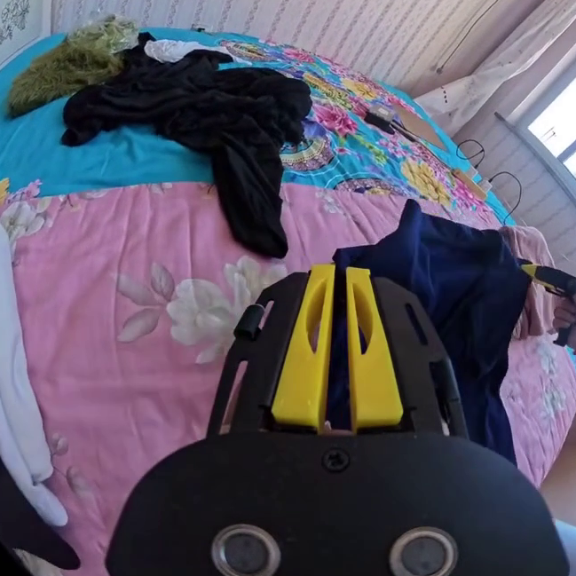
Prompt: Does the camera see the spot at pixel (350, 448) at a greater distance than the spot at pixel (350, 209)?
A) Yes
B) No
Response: B)

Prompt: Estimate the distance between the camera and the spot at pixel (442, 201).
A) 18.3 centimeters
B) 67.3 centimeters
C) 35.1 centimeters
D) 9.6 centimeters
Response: B)

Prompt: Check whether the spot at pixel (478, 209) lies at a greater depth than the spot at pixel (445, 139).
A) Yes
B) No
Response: B)

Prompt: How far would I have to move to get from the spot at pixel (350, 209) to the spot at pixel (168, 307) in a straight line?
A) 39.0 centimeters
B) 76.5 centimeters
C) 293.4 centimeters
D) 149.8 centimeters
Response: A)

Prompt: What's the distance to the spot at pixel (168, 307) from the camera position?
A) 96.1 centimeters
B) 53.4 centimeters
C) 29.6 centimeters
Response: C)

